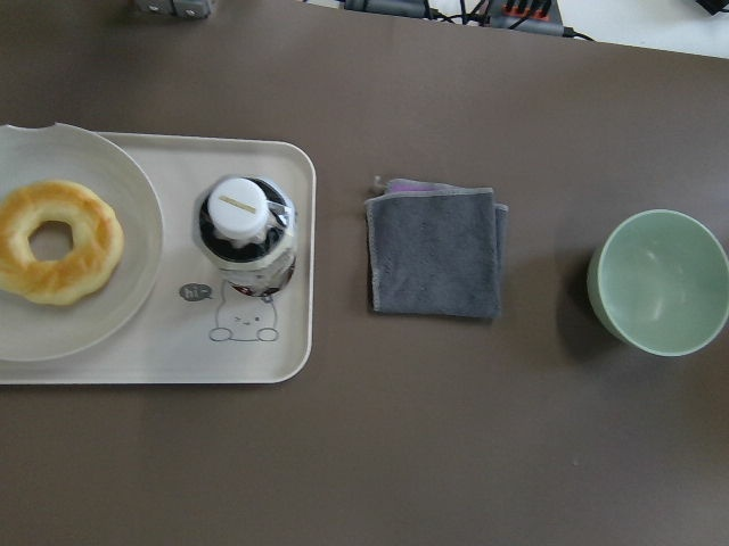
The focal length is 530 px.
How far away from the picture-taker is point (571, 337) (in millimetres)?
517

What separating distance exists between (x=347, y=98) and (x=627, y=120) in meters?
0.30

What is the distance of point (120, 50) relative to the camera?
0.49m

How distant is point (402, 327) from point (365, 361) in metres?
0.05

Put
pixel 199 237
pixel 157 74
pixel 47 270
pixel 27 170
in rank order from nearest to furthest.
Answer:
pixel 199 237
pixel 47 270
pixel 27 170
pixel 157 74

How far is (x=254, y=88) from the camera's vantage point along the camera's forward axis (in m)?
0.51

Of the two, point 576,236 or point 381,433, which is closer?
point 381,433

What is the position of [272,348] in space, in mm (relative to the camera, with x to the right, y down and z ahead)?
(-84, 70, 474)

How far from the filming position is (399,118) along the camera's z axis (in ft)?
1.71

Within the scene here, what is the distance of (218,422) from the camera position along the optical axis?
0.46m

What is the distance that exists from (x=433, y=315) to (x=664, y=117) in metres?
0.34

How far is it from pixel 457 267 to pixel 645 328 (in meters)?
0.20

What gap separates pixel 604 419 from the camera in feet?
1.68

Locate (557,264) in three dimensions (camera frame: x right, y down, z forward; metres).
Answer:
(0.191, -0.007, 0.526)

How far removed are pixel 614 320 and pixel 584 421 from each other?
109mm

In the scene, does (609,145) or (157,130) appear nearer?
(157,130)

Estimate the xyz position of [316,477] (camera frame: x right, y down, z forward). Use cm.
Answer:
(-4.4, 18.3, 46.7)

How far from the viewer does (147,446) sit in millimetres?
451

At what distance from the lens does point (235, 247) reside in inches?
11.57

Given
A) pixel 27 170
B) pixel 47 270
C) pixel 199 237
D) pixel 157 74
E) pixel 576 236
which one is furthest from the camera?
pixel 576 236

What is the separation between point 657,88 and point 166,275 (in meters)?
0.54

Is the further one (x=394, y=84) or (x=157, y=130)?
(x=394, y=84)

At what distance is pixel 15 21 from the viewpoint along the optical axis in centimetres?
48.2
